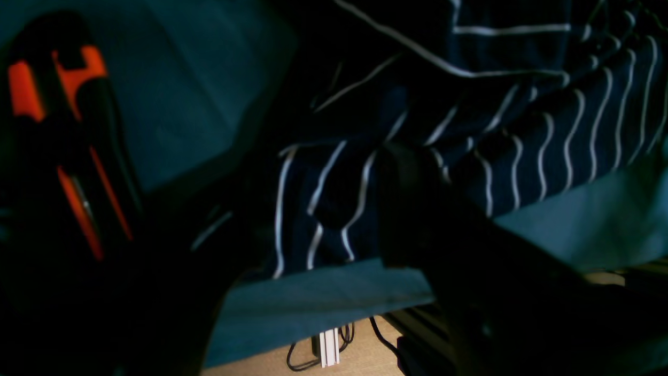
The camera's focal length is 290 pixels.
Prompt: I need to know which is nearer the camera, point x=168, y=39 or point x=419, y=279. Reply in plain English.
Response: Point x=168, y=39, it seems.

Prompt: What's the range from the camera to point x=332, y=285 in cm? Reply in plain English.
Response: Roughly 18.8cm.

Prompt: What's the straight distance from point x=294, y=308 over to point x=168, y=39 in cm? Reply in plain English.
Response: Straight line: 17.0cm.

